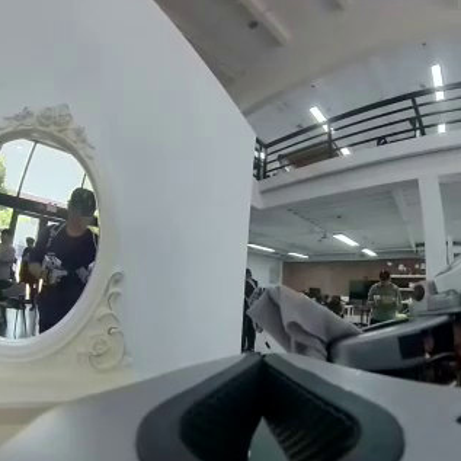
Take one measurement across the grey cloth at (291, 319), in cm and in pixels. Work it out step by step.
Actual size ≈ 7.5 cm
Endpoints: (259, 298), (330, 344)
Size in pixels = √((330 − 259)² + (344 − 298)²) = 85 px
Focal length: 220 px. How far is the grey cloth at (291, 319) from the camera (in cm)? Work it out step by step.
Distance = focal length × actual size / size in pixels = 220 × 7.5 / 85 = 19.4 cm
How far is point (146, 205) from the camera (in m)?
0.664
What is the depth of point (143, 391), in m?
0.067
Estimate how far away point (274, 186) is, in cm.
333.7
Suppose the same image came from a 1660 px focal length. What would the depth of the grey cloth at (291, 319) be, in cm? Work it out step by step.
Distance = focal length × actual size / size in pixels = 1660 × 7.5 / 85 = 146.5 cm
